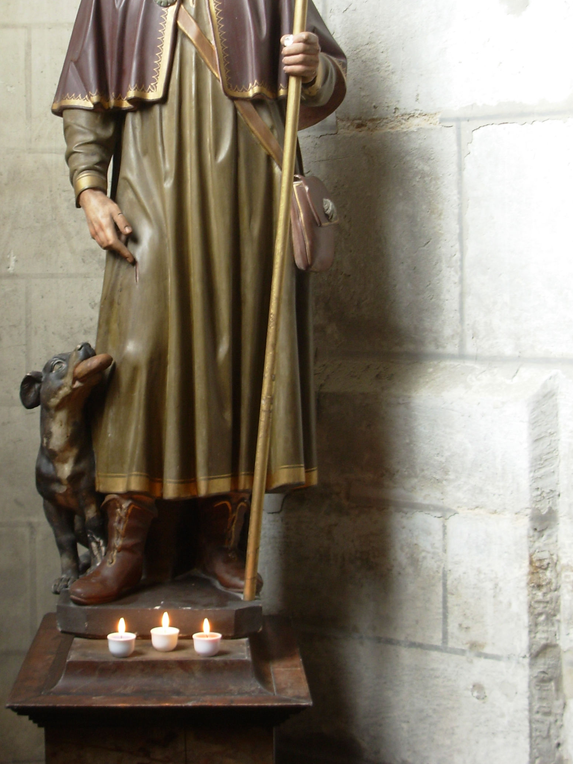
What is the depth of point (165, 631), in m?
2.827
